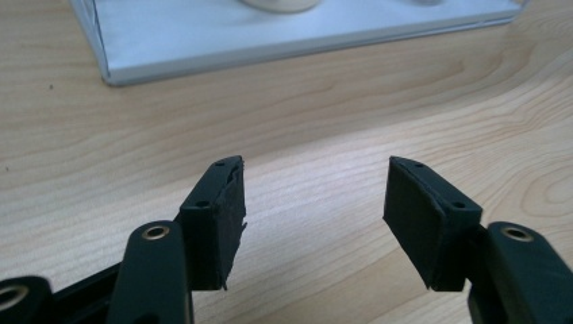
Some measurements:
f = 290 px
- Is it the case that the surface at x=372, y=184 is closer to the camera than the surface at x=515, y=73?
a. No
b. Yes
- b
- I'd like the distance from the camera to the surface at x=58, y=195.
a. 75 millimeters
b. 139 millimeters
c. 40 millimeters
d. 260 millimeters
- b
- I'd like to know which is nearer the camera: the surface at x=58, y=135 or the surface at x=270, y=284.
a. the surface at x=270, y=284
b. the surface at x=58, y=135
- a
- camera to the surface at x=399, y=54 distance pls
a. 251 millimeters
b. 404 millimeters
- a
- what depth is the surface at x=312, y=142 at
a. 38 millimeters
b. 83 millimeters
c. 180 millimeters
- c
